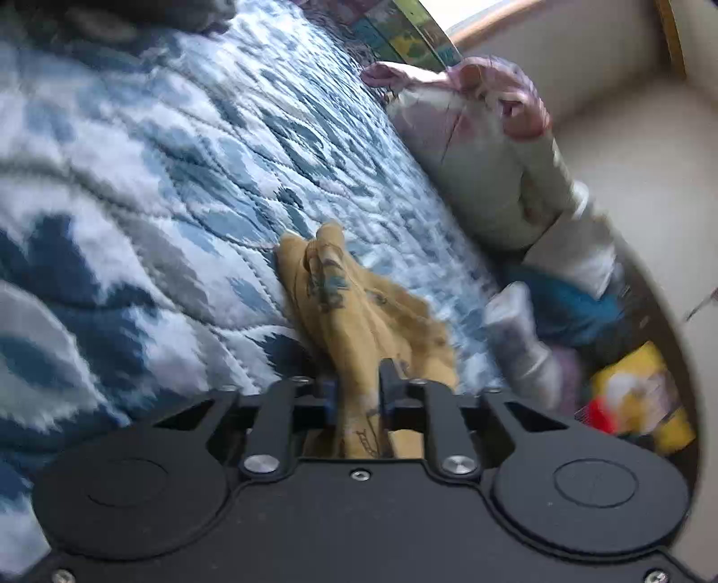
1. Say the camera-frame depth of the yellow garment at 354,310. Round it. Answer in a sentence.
The yellow garment at 354,310 has a depth from the camera of 15 cm.
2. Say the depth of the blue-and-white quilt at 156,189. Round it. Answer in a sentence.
The blue-and-white quilt at 156,189 has a depth from the camera of 12 cm.
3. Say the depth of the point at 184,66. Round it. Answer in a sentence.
The point at 184,66 has a depth from the camera of 17 cm.
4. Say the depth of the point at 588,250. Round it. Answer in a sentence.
The point at 588,250 has a depth from the camera of 88 cm.
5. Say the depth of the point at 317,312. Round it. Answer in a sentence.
The point at 317,312 has a depth from the camera of 15 cm.
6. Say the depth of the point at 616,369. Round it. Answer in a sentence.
The point at 616,369 has a depth from the camera of 76 cm.
